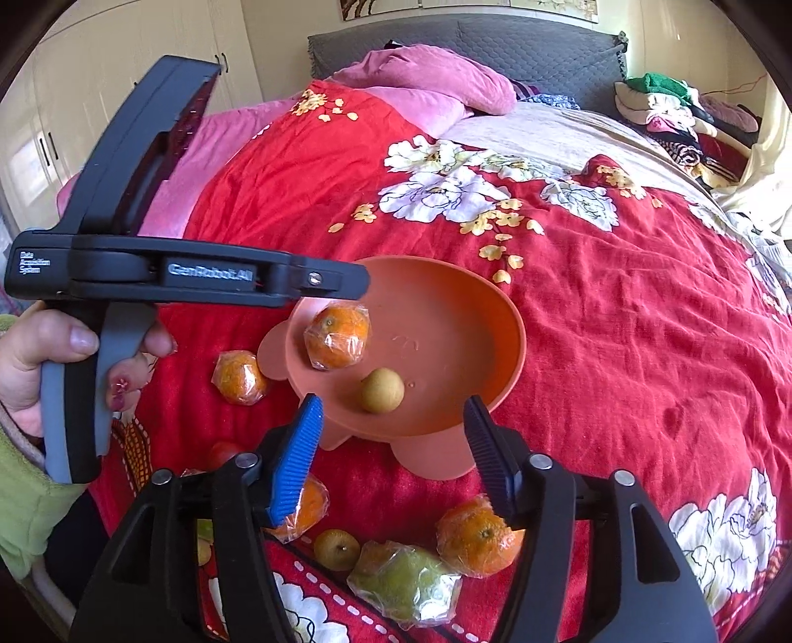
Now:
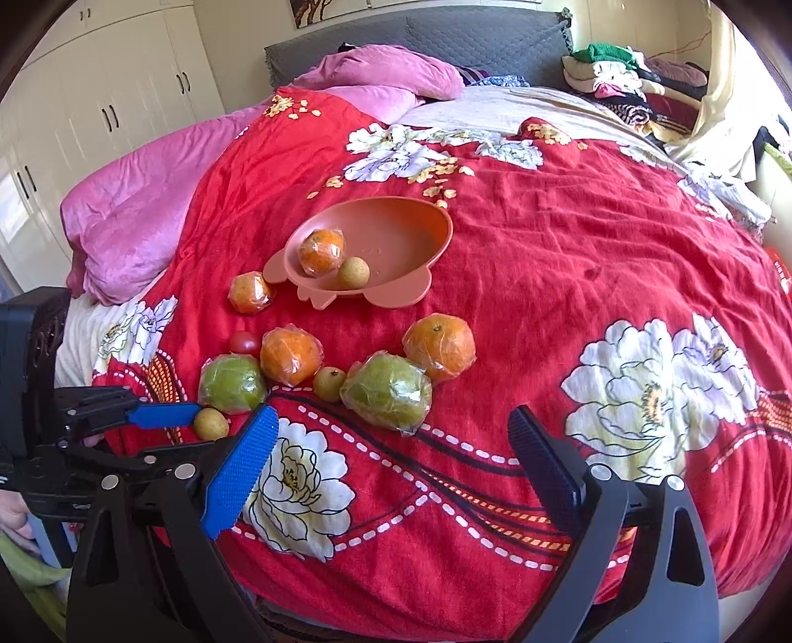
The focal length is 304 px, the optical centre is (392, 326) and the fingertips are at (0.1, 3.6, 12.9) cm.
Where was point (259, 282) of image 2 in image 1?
[250, 372]
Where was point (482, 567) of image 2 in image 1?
out of view
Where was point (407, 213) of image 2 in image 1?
[459, 290]
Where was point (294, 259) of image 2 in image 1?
[299, 343]
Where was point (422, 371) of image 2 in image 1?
[456, 578]
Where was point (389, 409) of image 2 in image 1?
[407, 622]
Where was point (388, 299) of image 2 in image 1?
[425, 464]
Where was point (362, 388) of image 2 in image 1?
[376, 596]
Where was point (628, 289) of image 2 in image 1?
[707, 453]
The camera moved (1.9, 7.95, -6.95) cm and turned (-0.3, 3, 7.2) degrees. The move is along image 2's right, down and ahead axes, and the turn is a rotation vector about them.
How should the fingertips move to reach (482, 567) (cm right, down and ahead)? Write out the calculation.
In image 1: out of view, so can't triangulate
Depth ~ 11.0 cm
Right of the camera ~ 4.5 cm
Down from the camera ~ 12.0 cm
From the fingertips = (right, down, depth) - fingertips = (4.5, 12.0, 11.0) - (0.1, 3.6, 12.9) = (4.4, 8.4, -1.9) cm
If I closed now, would that point be between the fingertips? no
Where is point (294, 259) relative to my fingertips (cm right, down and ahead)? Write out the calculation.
In image 1: (299, 343)
Lens distortion: small
Without the rotation = (299, 343) rotated by (0.3, -3, -7.2) degrees = (284, 354)
Disparity in y = 354 - 259 = 95 px
Pixels from centre = 354 - 326 = 28 px
Depth = (focal length * move down - pixels from centre * move ahead) / disparity = (304 * 7.95 - 28 * (-6.95)) / 95 = (2416.8 - (-194.6)) / 95 = 2611.4 / 95 = 27.5 cm
Right of the camera ~ -9.4 cm
Down from the camera ~ -6.4 cm
From the fingertips = (right, down, depth) - fingertips = (-9.4, -6.4, 27.5) - (0.1, 3.6, 12.9) = (-9.5, -10.0, 14.6) cm
If I closed now, would that point be between the fingertips? no
